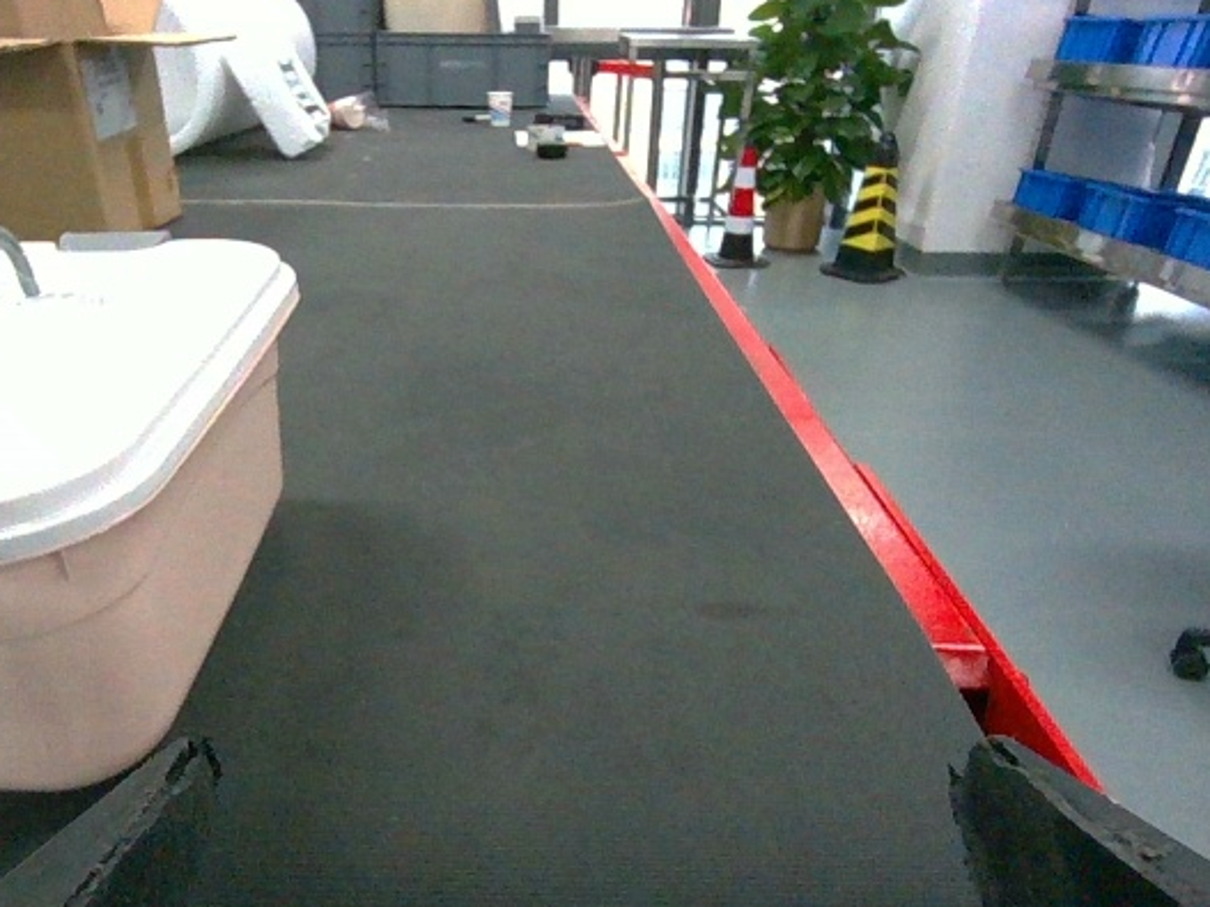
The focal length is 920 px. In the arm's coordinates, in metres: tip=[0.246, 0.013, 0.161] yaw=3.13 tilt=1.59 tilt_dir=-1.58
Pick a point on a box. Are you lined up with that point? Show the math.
Box: at (1, 650)
Going straight down, the gripper lands: below the picture
Offset right in the picture ≈ -0.183 m
Offset up in the picture ≈ 0.181 m
Picture right, in the arm's axes = (cos(yaw), sin(yaw)) = (cos(3.13), sin(3.13)) = (-1.000, 0.012)
Picture up, in the arm's axes = (-sin(yaw), cos(yaw)) = (-0.012, -1.000)
Move = offset right * picture right + offset up * picture up = -0.183 * (-1.000, 0.012) + 0.181 * (-0.012, -1.000) = (0.181, -0.183) m
New position = tip + move = (0.246, 0.013) + (0.181, -0.183) = (0.427, -0.170) m
Distance to move = sqrt(0.181^2 + (-0.183)^2) = 0.257 m
Lined up (within 0.02 m)? 0.257 >= 0.02, so no
